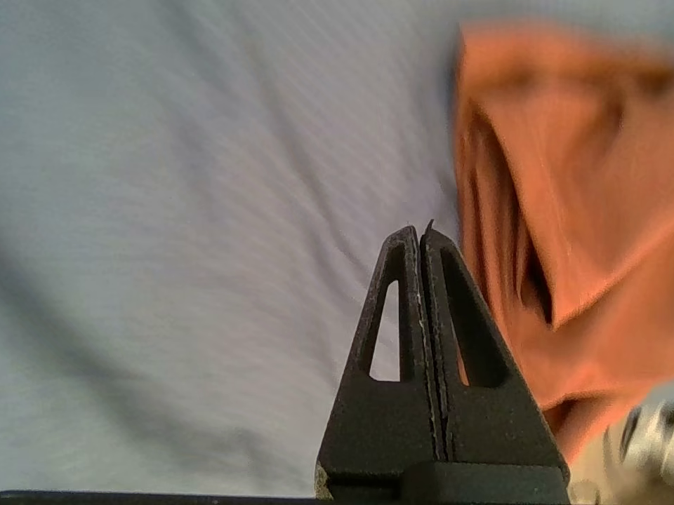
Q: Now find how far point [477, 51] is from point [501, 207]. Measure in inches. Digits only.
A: 3.2
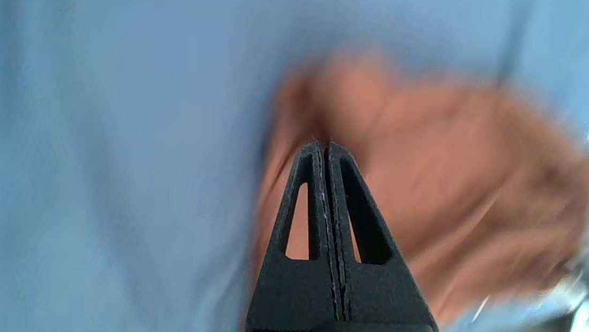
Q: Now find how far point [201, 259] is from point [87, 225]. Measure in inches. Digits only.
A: 2.9
